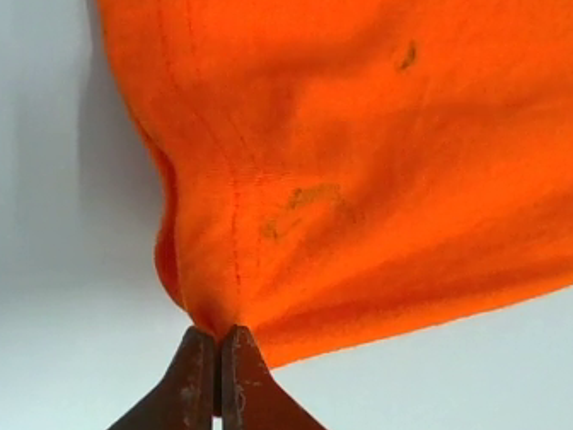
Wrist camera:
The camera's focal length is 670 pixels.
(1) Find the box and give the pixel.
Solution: no box in view
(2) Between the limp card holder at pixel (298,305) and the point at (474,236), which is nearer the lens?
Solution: not visible
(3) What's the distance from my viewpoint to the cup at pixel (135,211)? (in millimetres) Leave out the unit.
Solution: not in view
